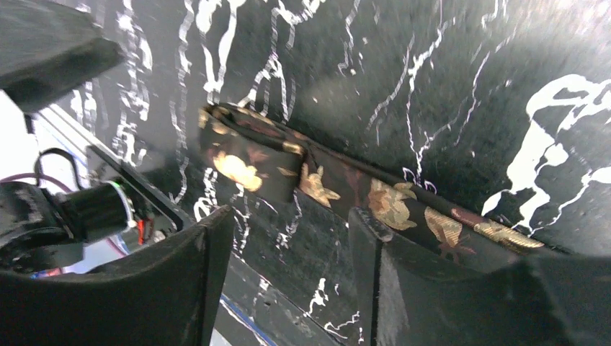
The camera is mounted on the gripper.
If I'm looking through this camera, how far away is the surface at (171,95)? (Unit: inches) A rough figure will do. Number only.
11
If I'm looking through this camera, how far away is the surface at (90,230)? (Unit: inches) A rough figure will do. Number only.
13
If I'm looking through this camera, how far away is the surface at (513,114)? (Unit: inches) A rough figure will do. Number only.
5
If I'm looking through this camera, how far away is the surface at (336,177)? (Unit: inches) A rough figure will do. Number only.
7
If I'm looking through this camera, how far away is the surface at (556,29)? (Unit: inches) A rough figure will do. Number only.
5
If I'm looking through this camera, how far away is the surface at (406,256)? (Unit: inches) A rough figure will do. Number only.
3
